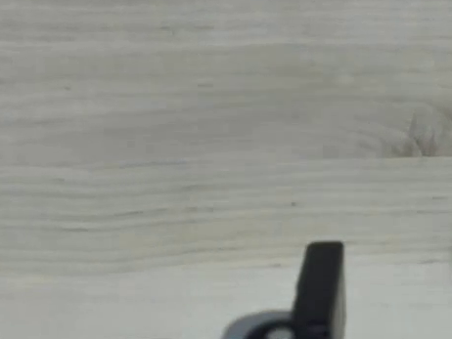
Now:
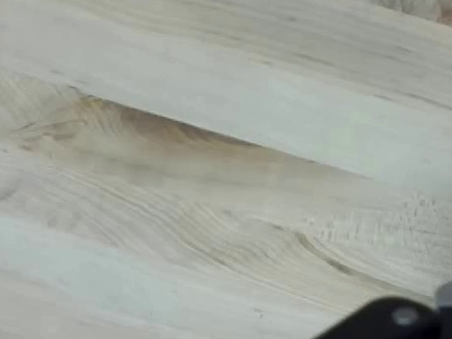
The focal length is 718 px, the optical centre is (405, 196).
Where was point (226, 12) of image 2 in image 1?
[211, 220]
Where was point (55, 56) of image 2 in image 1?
out of view
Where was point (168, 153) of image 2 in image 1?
out of view
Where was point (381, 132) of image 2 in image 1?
[434, 303]
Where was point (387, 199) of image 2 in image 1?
out of view
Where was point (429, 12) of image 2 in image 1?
out of view
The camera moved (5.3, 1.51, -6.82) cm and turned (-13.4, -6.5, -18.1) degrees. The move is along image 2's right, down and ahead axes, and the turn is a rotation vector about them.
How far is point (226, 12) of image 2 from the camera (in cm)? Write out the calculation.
In image 1: (211, 220)
Lens distortion: small
Without the rotation = (211, 220) rotated by (13.4, 6.5, 18.1) degrees = (320, 4)
Shift in x = 320 − 226 = 94 px
Pixels from centre = 320 − 405 = -85 px
Depth = (focal length × move right − pixels from centre × move ahead) / shift = (718 × 5.3 − (-85) × (-6.82)) / 94 = (3805.4 − 579.7) / 94 = 3225.7 / 94 = 34.3 cm
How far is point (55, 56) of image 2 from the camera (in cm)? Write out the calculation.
In image 1: out of view, so can't triangulate
Estimated depth ≈ 36.4 cm
